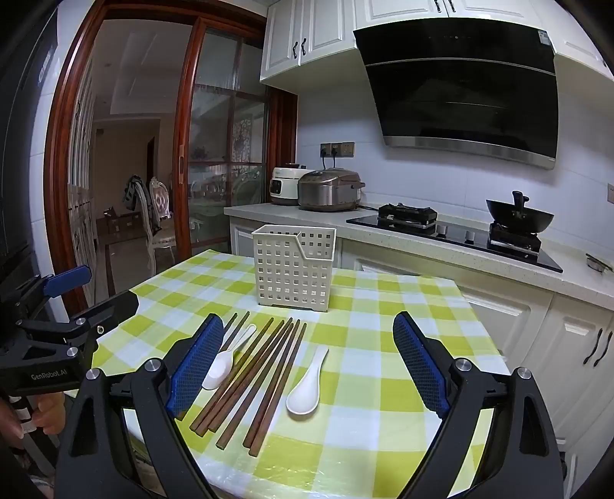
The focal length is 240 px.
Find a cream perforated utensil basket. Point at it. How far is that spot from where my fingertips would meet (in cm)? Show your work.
Where the fingertips would meet: pixel (310, 319), depth: about 12.9 cm
Cream perforated utensil basket: pixel (292, 258), depth: about 42.4 cm
Forward = object depth - fingertip depth = 42.4 - 12.9 = 29.5 cm
Right of the fingertips: about -2.9 cm
Down from the fingertips: about -2.7 cm
Distance = sqrt(forward^2 + right^2 + down^2) = sqrt(29.5^2 + (-2.9)^2 + (-2.7)^2) = 29.8 cm
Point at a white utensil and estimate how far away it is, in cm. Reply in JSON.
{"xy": [220, 368], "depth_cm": 26.9}
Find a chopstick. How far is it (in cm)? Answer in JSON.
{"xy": [261, 433], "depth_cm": 19.5}
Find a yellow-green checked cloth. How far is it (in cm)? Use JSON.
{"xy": [367, 435], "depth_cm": 19.6}
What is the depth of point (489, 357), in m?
0.289
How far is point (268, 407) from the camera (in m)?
0.233
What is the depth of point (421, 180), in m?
1.120
